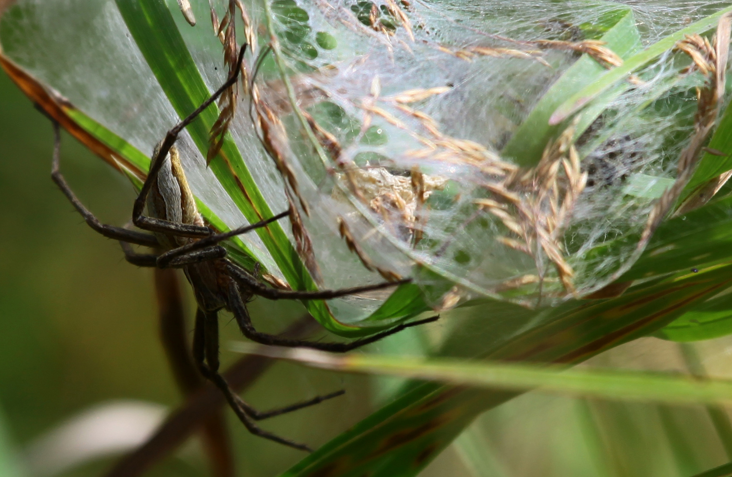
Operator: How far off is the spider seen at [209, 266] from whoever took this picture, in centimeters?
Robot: roughly 4.7 cm
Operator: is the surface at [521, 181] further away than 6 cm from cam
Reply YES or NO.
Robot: NO
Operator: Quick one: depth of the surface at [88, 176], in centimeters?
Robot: roughly 7.0 cm
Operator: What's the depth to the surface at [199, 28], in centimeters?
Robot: roughly 3.8 cm
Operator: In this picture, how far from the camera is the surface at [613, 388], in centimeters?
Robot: roughly 2.3 cm
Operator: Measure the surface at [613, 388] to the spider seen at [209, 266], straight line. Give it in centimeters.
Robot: roughly 3.3 cm
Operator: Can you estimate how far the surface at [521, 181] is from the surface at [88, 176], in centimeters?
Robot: roughly 5.8 cm
